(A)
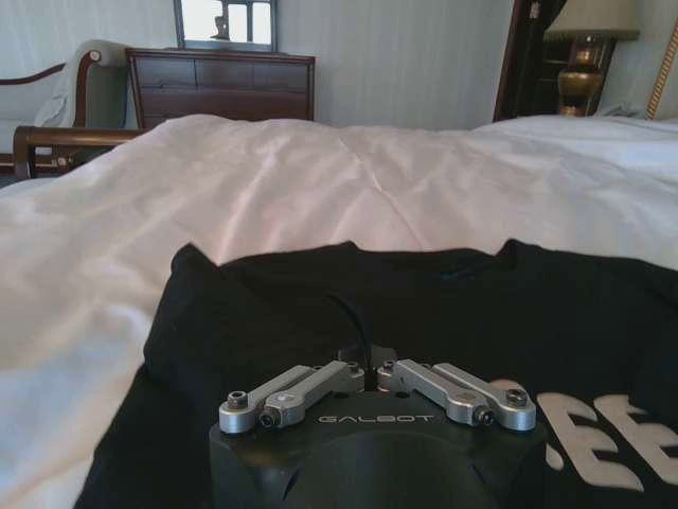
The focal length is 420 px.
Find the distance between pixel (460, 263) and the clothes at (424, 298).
Roughly 0.074 m in a straight line.

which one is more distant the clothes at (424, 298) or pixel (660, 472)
I think the clothes at (424, 298).

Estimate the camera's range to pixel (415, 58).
About 3.284 m.

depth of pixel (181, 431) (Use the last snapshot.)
Around 0.204 m.

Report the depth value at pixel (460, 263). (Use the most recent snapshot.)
Its depth is about 0.379 m.

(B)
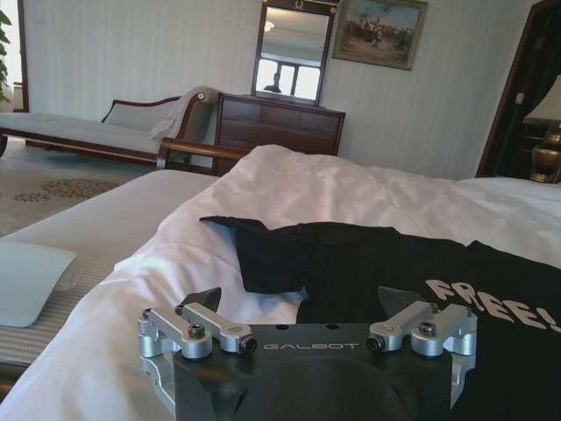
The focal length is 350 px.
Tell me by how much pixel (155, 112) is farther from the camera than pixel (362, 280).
3.049 m farther.

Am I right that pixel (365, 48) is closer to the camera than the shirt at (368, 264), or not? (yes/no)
no

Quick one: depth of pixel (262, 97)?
3.274 m from the camera.

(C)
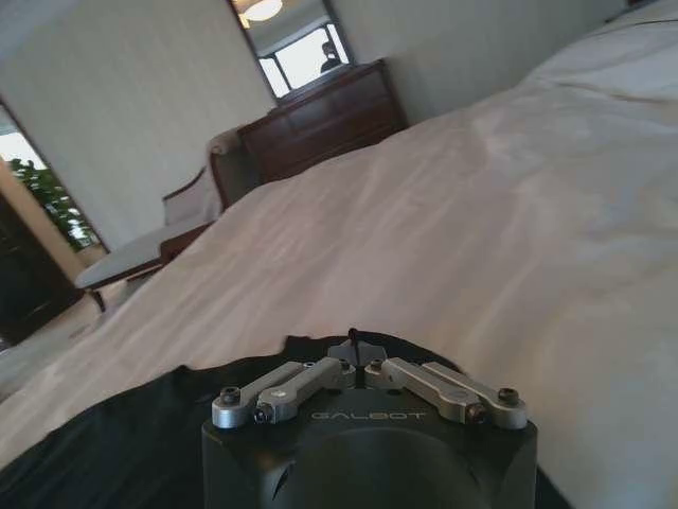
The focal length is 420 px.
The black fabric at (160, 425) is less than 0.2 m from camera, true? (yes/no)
no

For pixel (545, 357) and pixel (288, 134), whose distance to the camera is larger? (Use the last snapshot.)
Looks like pixel (288, 134).

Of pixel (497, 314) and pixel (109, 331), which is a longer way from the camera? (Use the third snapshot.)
Pixel (109, 331) is farther.

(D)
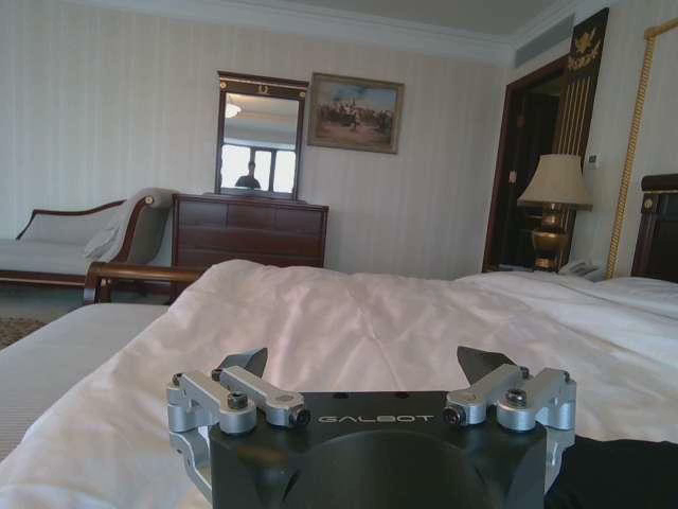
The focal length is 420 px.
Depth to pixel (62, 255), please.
Its depth is about 2.868 m.

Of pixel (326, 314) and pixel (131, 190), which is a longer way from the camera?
Pixel (131, 190) is more distant.

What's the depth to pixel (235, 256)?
That's 3.210 m.

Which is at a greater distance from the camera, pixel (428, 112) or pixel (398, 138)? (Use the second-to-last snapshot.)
I think pixel (428, 112).

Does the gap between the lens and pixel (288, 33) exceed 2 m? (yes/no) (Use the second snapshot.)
yes

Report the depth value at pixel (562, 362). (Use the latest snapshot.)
Pixel (562, 362) sits about 0.869 m away.

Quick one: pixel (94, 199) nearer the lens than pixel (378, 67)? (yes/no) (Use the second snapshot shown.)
yes

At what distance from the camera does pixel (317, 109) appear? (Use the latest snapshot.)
It's about 3.614 m away.

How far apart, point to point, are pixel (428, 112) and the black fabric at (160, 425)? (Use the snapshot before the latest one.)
Looks like 3.249 m.

